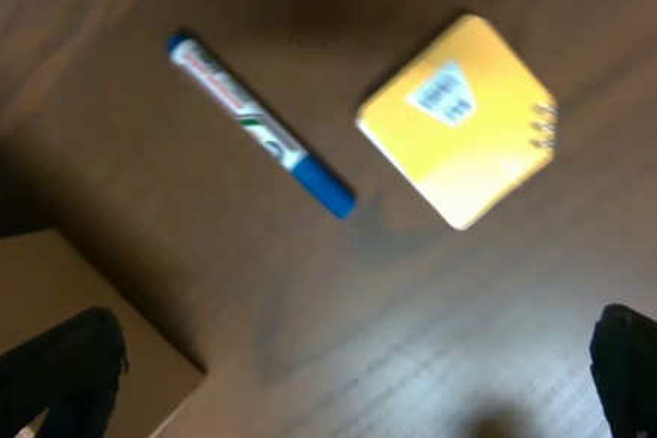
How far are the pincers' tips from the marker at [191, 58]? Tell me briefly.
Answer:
Measured at the fingertips, my distance to the marker at [191, 58] is 0.213 m.
